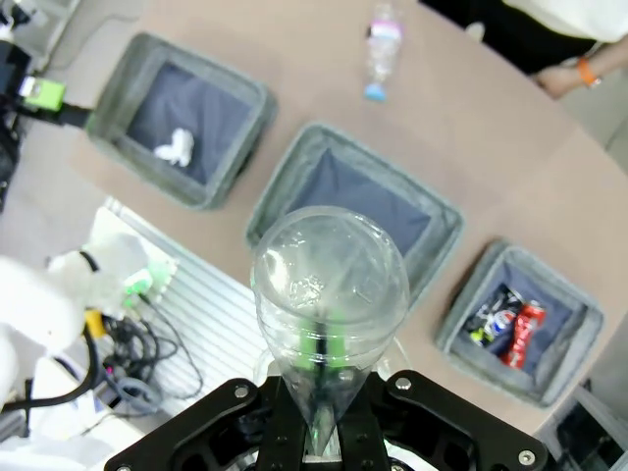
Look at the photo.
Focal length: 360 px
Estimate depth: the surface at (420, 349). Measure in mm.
About 620 millimeters from the camera.

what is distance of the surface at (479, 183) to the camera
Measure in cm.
I'd estimate 55.9 centimeters.

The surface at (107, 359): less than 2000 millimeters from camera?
yep

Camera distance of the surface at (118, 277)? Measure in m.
The depth is 0.690 meters.

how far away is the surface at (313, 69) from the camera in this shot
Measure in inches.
Close to 21.8 inches.

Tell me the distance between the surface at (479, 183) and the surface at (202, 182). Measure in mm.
About 477 millimeters.

